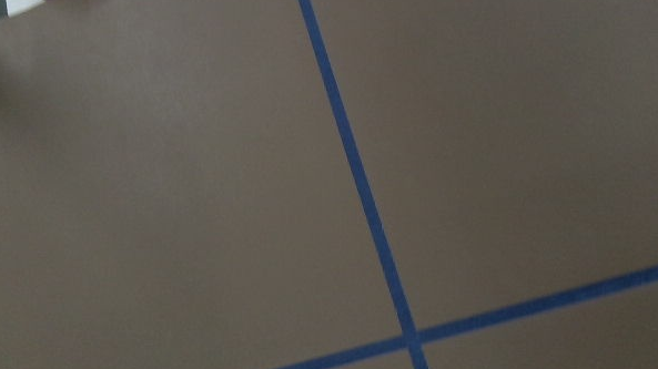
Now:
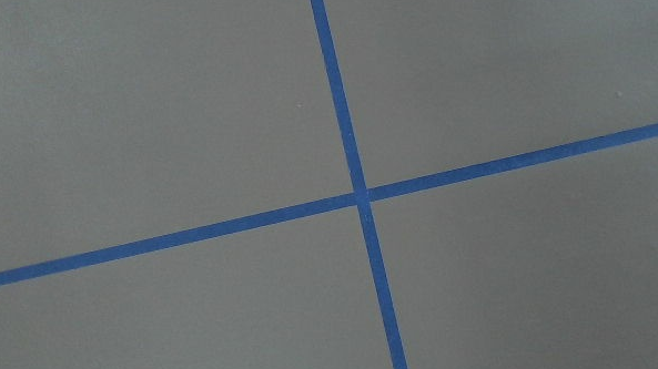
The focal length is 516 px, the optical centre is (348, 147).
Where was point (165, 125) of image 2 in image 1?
[221, 274]
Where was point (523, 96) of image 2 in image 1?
[577, 221]
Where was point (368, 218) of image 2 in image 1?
[421, 362]
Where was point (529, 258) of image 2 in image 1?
out of view
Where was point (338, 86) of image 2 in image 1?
[379, 225]
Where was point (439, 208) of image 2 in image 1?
[497, 351]
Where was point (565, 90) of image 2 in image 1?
[625, 210]
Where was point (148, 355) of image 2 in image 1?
out of view
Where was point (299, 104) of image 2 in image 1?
[341, 246]
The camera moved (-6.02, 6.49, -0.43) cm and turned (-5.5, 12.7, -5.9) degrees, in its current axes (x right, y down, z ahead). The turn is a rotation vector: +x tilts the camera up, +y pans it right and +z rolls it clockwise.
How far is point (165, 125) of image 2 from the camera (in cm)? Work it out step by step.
In image 1: (221, 274)
Lens distortion: small
Corrected for the turn = (221, 274) rotated by (5.5, -12.7, 5.9) degrees = (83, 210)
Shift in y = 210 − 125 = 85 px
Pixels from centre = 210 − 147 = 63 px
Depth = (focal length × move down − pixels from centre × move ahead) / shift = (516 × 6.49 − 63 × (-0.43)) / 85 = (3348.84 − (-27.09)) / 85 = 3375.93 / 85 = 39.7 cm
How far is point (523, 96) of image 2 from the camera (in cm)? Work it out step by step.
In image 1: (577, 221)
Lens distortion: small
Corrected for the turn = (577, 221) rotated by (5.5, -12.7, 5.9) degrees = (443, 183)
Shift in y = 183 − 96 = 87 px
Pixels from centre = 183 − 147 = 36 px
Depth = (focal length × move down − pixels from centre × move ahead) / shift = (516 × 6.49 − 36 × (-0.43)) / 87 = (3348.84 − (-15.48)) / 87 = 3364.32 / 87 = 38.7 cm
